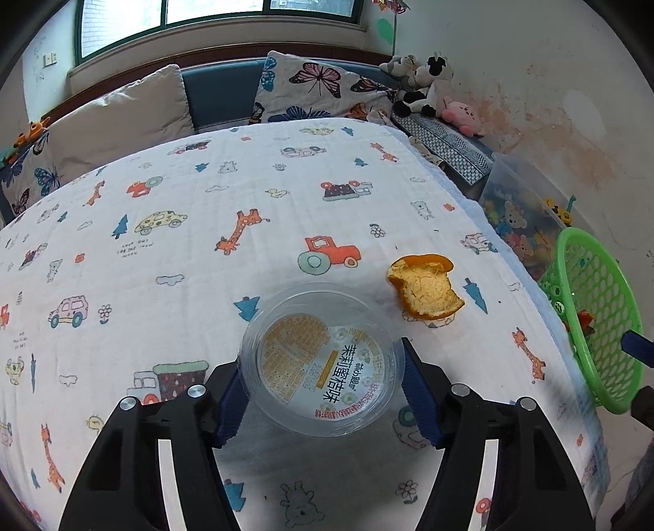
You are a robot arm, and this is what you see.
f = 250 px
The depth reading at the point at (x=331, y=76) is 75.8 centimetres.
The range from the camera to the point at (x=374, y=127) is 34.9 centimetres.
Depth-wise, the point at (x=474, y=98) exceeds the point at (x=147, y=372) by 65.9 centimetres.
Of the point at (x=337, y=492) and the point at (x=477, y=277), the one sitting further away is the point at (x=477, y=277).
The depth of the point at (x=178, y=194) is 20.1 centimetres.
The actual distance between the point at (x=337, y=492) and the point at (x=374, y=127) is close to 44.0 centimetres.
